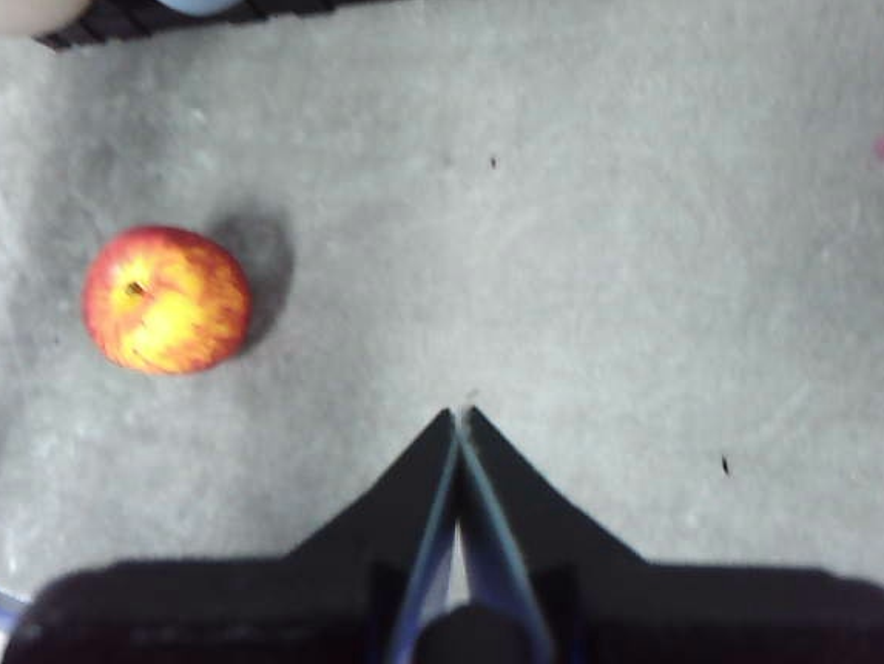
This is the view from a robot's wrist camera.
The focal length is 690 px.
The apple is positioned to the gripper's left.
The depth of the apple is 31.8cm.
